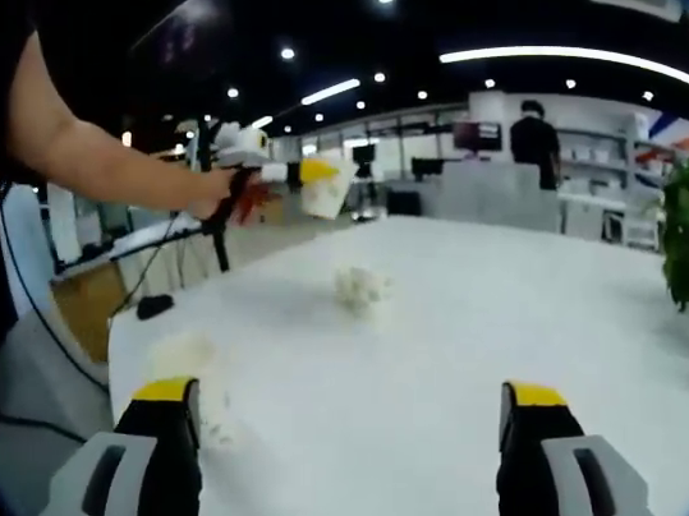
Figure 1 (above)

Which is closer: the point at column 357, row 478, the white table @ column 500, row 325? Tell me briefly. The point at column 357, row 478 is nearer.
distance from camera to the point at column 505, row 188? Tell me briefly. Its depth is about 36.4 inches.
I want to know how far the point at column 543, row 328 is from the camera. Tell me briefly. Close to 12.5 inches.
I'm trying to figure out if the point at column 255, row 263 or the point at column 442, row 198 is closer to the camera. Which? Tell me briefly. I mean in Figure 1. That would be the point at column 255, row 263.
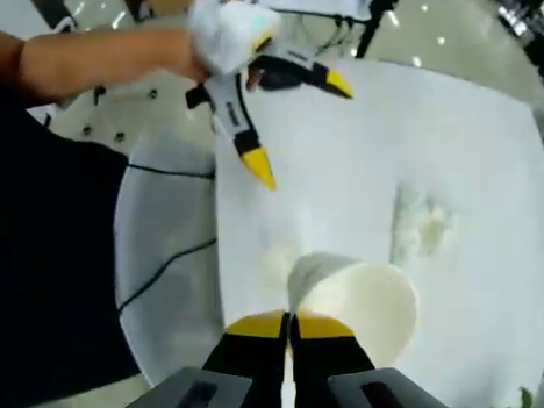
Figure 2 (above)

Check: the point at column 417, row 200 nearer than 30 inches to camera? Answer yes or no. Yes
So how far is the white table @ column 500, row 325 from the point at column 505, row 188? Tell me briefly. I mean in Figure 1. It's about 31.6 inches.
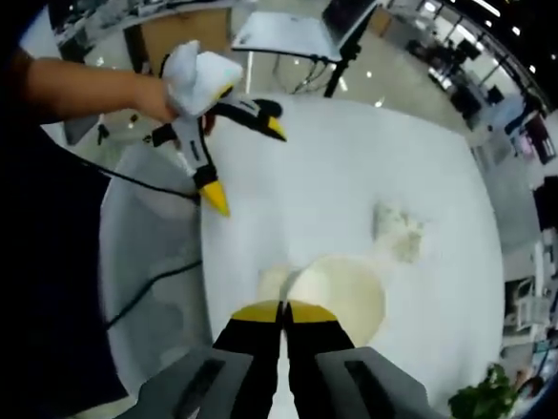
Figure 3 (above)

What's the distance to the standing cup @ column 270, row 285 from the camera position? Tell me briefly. Estimated at 13.3 inches.
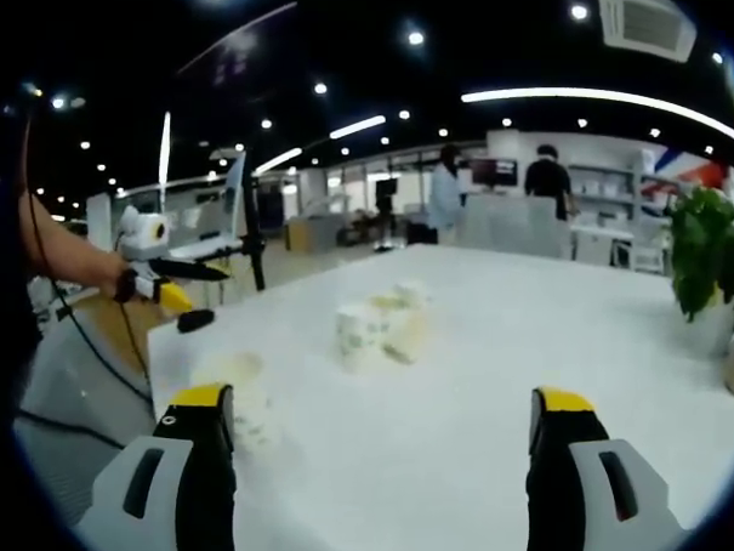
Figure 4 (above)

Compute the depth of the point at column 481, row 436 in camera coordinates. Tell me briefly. Looks like 7.8 inches.
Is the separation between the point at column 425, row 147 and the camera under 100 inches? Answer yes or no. No
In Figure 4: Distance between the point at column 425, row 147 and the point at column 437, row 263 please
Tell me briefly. Approximately 203.8 inches.
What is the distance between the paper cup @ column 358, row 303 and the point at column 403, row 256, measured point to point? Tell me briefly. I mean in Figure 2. The distance is about 13.9 inches.
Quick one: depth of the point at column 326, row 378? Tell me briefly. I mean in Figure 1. The camera is 11.7 inches from the point at column 326, row 378.
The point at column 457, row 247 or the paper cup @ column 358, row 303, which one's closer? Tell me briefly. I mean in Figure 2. the paper cup @ column 358, row 303
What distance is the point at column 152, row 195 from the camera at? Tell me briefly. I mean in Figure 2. Roughly 13.8 inches.
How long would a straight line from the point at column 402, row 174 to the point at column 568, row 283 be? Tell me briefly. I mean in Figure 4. It's about 207.2 inches.
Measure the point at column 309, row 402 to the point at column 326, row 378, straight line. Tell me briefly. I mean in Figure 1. I'd say 1.7 inches.
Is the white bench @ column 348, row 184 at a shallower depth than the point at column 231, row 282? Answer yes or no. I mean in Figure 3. No
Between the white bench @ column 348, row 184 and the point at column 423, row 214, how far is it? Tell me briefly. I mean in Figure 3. About 9.9 inches.
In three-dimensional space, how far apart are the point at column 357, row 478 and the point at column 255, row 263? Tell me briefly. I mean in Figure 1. roughly 26.2 inches
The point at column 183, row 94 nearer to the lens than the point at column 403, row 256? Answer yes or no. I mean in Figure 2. No
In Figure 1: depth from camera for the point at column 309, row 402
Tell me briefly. 10.2 inches or so.
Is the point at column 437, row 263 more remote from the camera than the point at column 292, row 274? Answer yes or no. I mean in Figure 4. No
